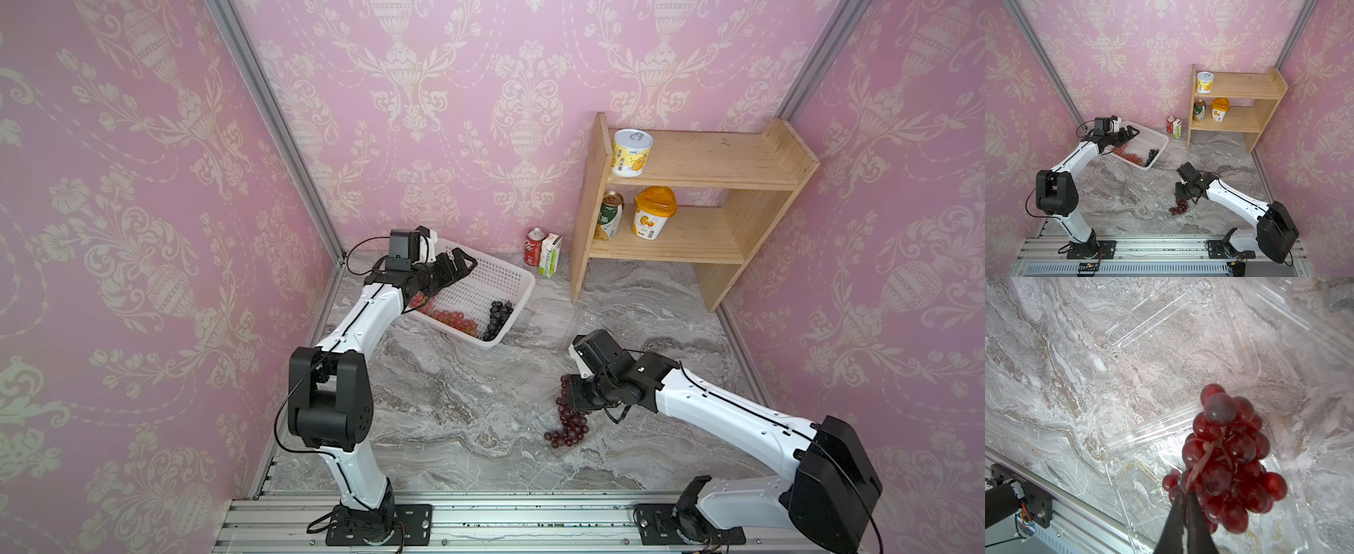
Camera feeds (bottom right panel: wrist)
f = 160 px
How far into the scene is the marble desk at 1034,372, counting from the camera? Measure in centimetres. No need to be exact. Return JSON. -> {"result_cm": 30}
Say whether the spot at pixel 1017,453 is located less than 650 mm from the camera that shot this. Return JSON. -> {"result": true}
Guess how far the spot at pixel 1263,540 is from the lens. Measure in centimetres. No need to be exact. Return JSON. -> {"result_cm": 17}
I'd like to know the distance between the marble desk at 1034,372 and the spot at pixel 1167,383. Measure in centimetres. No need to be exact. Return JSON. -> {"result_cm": 26}
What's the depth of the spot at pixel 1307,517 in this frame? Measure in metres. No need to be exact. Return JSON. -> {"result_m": 0.15}
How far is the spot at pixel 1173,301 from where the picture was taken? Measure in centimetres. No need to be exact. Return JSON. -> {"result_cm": 17}
